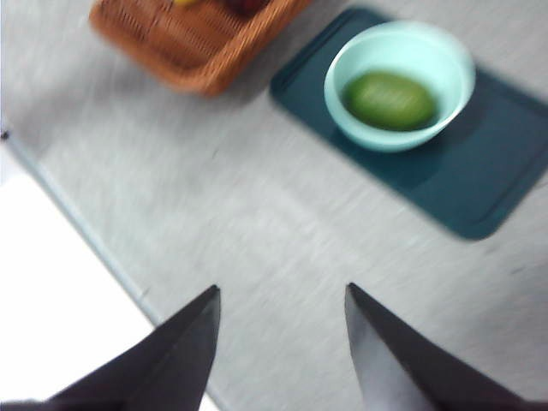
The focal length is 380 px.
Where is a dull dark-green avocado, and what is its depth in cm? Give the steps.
Location: (391, 100)
Edge pixels: (343, 88), (436, 114)
Size in the image = sqrt((436 - 343)^2 + (114 - 88)^2) = 97 px
Actual size: about 8.9 cm
Distance from the camera = focal length * actual size / size in the image = 380 * 8.9 / 97 = 34.9 cm
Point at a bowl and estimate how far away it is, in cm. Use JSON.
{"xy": [398, 53], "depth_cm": 37.2}
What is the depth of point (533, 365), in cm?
29.4
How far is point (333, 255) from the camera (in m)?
0.350
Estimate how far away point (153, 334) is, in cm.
9.1
